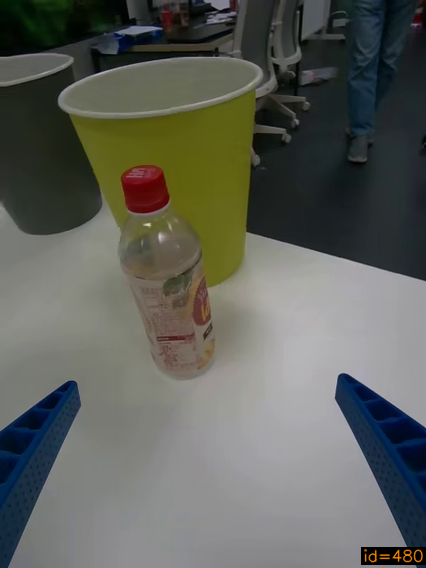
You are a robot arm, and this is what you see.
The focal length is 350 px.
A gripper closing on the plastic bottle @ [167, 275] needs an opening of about 2.4 inches.
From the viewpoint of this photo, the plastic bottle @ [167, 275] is 10.4 inches away.
